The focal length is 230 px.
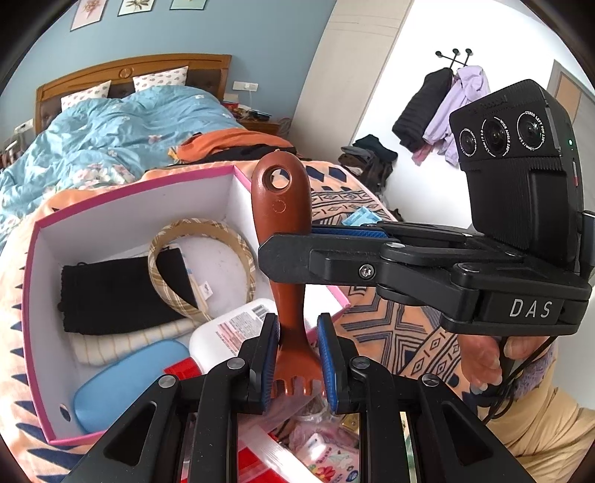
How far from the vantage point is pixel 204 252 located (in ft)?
1.018

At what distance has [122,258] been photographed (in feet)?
0.829

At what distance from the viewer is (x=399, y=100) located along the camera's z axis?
4.061 ft

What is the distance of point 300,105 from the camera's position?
2003 mm

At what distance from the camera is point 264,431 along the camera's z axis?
0.179m

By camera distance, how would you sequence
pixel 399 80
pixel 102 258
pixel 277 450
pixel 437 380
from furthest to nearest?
pixel 399 80
pixel 102 258
pixel 277 450
pixel 437 380

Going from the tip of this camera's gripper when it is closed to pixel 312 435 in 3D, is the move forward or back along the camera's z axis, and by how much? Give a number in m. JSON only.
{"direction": "forward", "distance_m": 0.052}

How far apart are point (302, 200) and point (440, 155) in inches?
61.90

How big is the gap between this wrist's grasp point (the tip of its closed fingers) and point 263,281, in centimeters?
18.8

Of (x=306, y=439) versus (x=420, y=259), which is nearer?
(x=420, y=259)

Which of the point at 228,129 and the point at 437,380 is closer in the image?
the point at 437,380

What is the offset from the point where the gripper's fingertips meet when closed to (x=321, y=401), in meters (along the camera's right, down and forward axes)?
(0.022, 0.102, 0.063)

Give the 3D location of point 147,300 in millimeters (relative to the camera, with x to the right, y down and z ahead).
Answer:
(-173, 44, 217)

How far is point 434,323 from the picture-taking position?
367 mm

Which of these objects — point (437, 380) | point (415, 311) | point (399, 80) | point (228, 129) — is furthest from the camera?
point (399, 80)

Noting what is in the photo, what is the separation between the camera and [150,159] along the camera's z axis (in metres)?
0.654

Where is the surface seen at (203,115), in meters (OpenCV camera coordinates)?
(-0.520, -0.798, 0.976)

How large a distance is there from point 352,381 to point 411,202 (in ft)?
5.432

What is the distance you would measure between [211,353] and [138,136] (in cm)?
101.8

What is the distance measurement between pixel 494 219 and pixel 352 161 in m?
1.606

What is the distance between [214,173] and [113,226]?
15.4 centimetres

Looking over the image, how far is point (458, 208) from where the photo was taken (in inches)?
46.49

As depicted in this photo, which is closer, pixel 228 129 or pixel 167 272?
pixel 167 272

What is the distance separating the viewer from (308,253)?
0.083 m

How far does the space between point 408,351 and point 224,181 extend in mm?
376

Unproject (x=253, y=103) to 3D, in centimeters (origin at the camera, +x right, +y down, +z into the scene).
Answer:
(-44.7, -154.1, 180.6)

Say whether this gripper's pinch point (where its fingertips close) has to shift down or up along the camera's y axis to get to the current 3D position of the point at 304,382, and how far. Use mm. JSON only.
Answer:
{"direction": "down", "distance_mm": 30}
